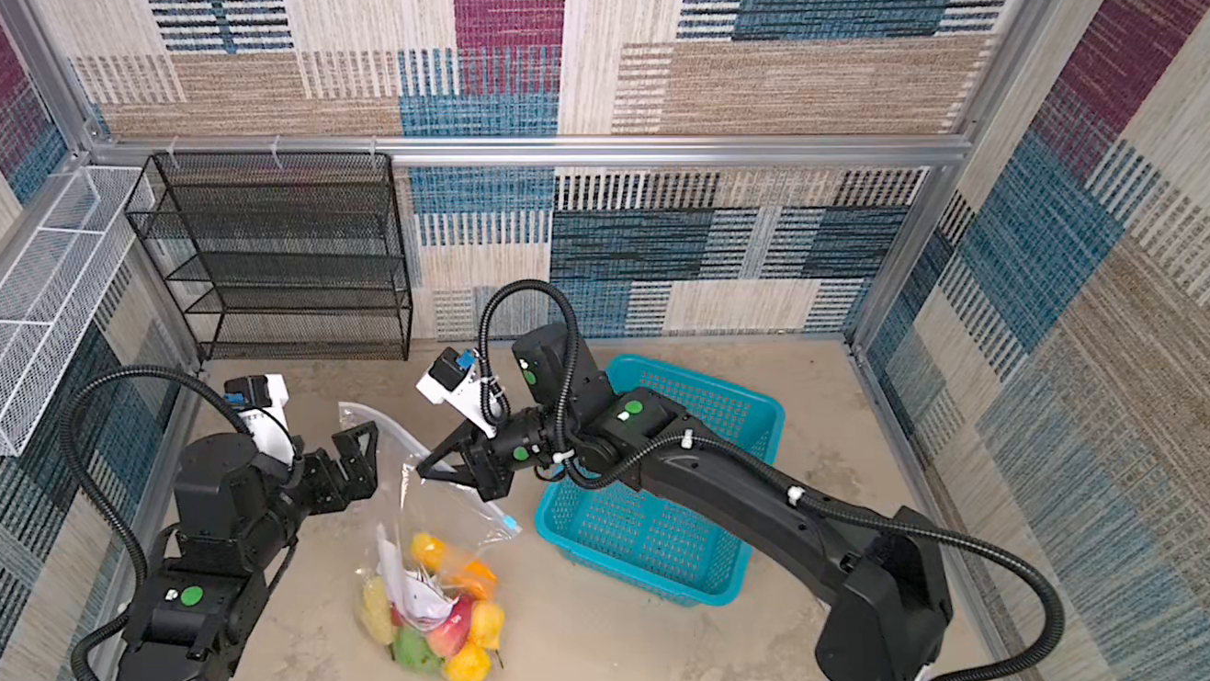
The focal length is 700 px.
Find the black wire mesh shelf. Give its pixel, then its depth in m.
(249, 245), 1.103 m
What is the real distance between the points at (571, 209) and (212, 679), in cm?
82.3
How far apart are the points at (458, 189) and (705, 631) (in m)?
0.709
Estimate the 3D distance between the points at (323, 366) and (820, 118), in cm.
84.9
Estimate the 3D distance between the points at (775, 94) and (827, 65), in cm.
6.6
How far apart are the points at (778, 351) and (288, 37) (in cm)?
91.2
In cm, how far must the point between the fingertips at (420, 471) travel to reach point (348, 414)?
11.9
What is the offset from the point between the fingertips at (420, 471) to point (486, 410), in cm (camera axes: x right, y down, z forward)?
7.3, -6.6, -7.2
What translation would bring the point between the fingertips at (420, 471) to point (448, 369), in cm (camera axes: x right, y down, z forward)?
3.7, -10.5, -8.0
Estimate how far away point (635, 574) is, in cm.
83.8
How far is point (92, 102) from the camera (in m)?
0.912
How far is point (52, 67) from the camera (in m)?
0.849
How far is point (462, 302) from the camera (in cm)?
120.4
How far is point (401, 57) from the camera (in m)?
0.873
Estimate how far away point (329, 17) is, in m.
0.835
